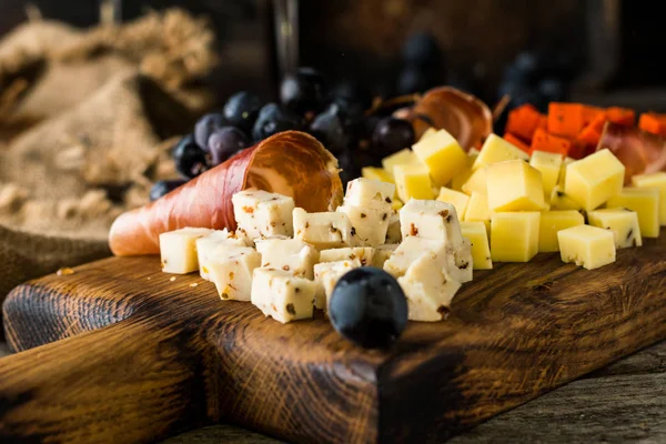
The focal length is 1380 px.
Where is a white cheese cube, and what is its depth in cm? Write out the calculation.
Location: (427, 290)
Edges: (424, 254), (432, 321)
Apparent size = sqrt((432 - 424)**2 + (321 - 254)**2) = 67 px
Actual size ~ 1.7 cm
Depth = focal length * actual size / apparent size = 1380 * 1.7 / 67 = 35.0 cm
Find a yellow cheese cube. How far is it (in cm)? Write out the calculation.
Location: (594, 179)
Edges: (568, 195), (621, 162)
Apparent size = sqrt((621 - 568)**2 + (195 - 162)**2) = 62 px
Actual size ~ 1.9 cm
Depth = focal length * actual size / apparent size = 1380 * 1.9 / 62 = 42.3 cm
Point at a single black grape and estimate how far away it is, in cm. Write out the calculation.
Location: (369, 308)
Edges: (346, 273), (392, 343)
Apparent size = sqrt((392 - 346)**2 + (343 - 273)**2) = 84 px
Actual size ~ 2.0 cm
Depth = focal length * actual size / apparent size = 1380 * 2.0 / 84 = 32.9 cm
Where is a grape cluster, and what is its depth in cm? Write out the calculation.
Location: (295, 112)
Edges: (173, 148), (406, 121)
Apparent size = sqrt((406 - 173)**2 + (148 - 121)**2) = 235 px
Actual size ~ 8.2 cm
Depth = focal length * actual size / apparent size = 1380 * 8.2 / 235 = 48.2 cm
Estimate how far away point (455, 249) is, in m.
0.382
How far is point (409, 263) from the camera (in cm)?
35.9
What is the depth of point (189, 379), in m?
0.362
